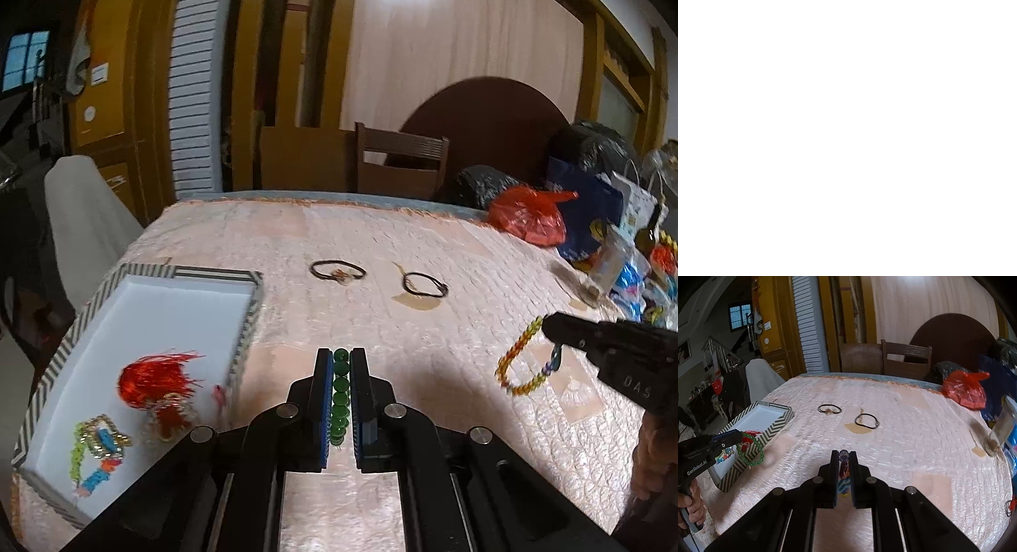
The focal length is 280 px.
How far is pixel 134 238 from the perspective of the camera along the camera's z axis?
2.500ft

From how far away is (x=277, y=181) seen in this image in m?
1.02

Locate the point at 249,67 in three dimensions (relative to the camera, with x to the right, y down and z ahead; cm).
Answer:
(-32.9, -77.4, 77.6)

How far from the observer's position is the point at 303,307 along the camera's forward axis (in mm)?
340

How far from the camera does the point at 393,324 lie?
13.06 inches

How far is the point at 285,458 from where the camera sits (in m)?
0.07

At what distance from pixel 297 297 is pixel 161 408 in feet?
0.70

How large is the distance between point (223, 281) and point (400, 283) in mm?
247

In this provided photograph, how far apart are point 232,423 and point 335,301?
0.20m

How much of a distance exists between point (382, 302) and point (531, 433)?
252mm

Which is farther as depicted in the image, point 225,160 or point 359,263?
point 225,160

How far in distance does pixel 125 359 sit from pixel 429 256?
48.4 centimetres

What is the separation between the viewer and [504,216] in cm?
61.5

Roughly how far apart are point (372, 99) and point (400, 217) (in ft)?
2.48

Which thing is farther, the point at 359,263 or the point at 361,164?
the point at 361,164

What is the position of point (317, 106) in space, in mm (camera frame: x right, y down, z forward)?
(-87, -664, 937)

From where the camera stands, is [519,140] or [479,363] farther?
[519,140]

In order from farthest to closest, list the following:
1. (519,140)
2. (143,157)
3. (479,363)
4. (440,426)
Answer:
(519,140) > (143,157) > (479,363) > (440,426)

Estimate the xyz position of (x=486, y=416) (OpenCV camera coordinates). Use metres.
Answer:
(0.153, 0.143, 0.230)

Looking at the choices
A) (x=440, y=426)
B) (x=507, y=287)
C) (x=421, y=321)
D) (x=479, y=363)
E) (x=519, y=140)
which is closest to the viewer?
(x=440, y=426)

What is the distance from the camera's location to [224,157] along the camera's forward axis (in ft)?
3.56

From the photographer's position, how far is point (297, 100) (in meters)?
0.89

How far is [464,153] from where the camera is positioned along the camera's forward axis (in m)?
1.09
